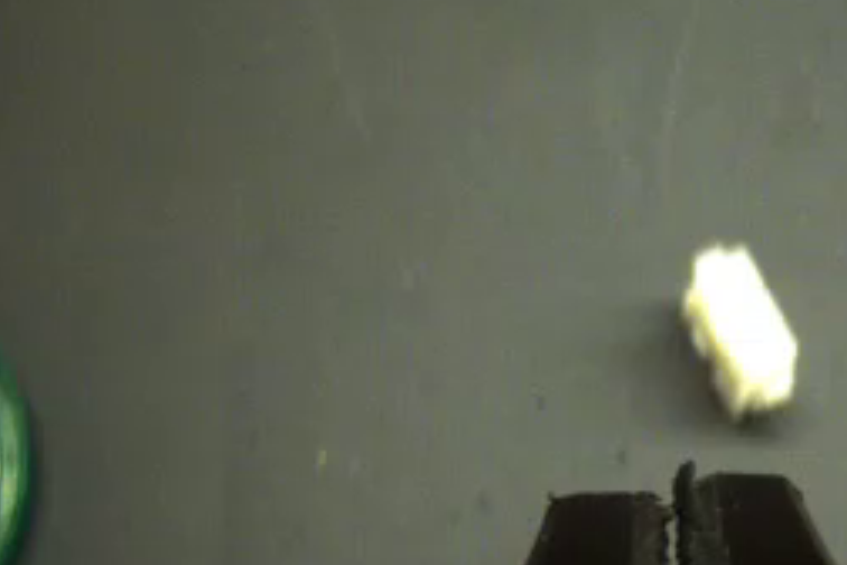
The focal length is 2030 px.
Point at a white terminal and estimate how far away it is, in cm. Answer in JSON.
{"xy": [734, 317], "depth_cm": 31.4}
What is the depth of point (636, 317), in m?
0.333
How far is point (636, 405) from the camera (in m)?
0.326
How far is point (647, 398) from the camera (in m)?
0.327
